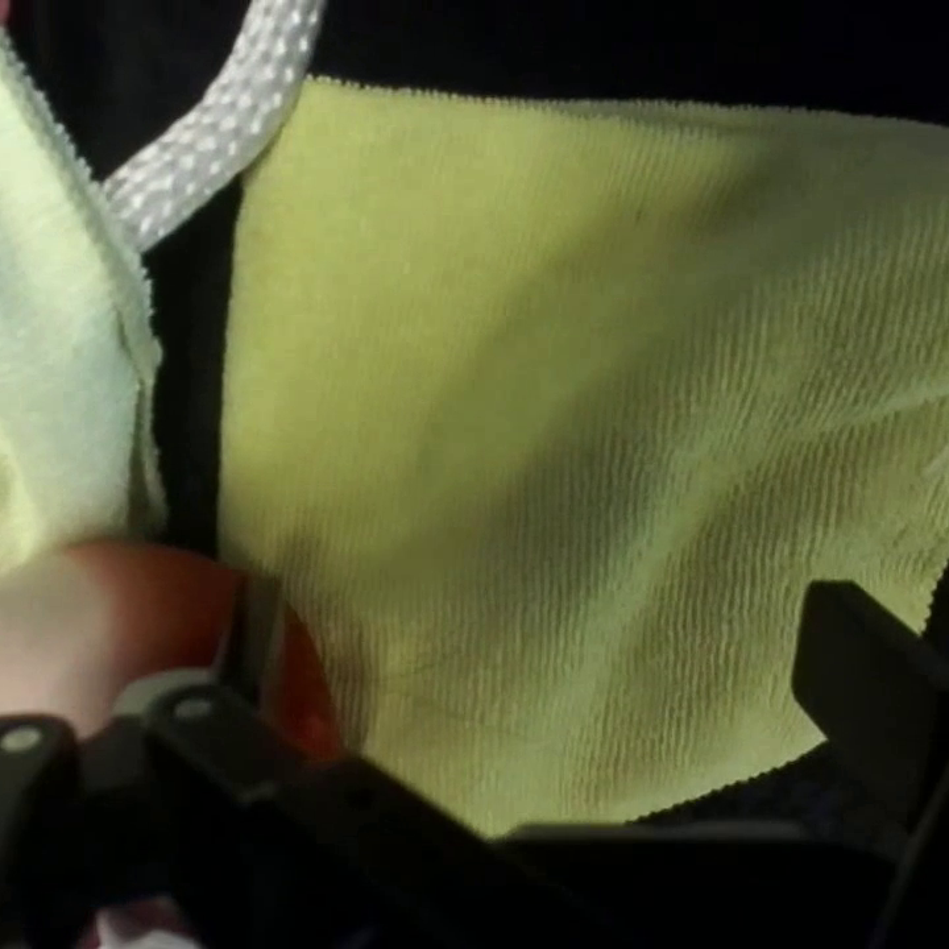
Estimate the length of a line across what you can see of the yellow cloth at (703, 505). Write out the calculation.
True size ≈ 14.7 cm
Edges: (685, 798), (728, 110)
Size in the image = √((728 - 685)² + (798 - 110)²) = 689 px
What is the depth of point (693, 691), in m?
0.205
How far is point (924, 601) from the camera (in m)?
0.201
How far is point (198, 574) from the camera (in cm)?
17.6
